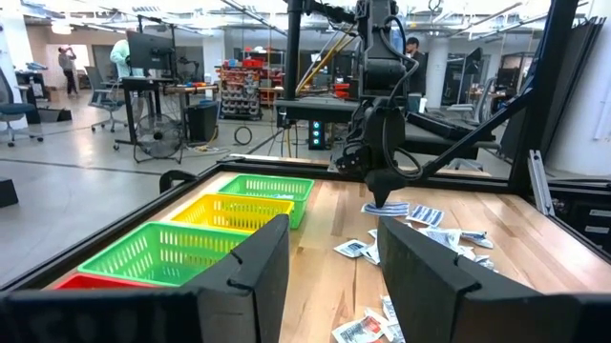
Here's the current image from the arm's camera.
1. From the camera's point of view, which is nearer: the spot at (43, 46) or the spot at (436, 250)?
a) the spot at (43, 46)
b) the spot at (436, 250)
b)
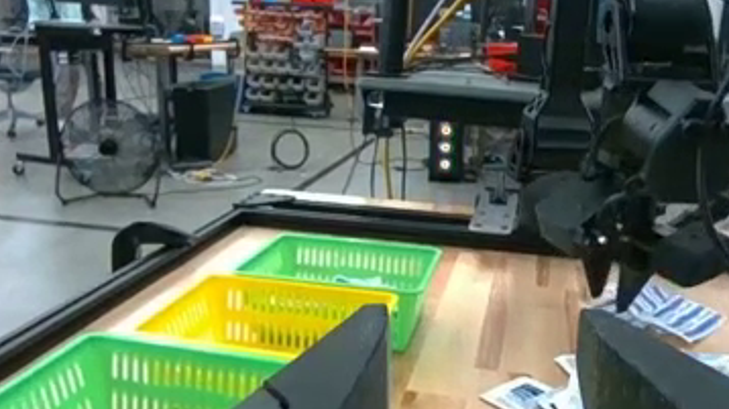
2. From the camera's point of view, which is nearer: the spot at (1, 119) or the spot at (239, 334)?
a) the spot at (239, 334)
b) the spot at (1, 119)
a)
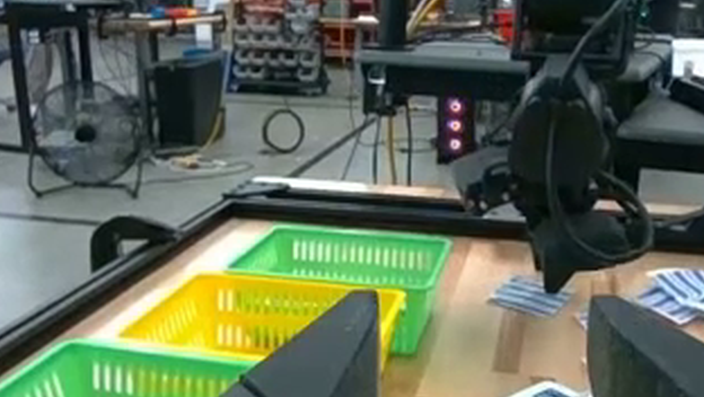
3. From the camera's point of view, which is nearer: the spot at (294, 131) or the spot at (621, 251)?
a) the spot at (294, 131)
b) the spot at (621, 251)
b)
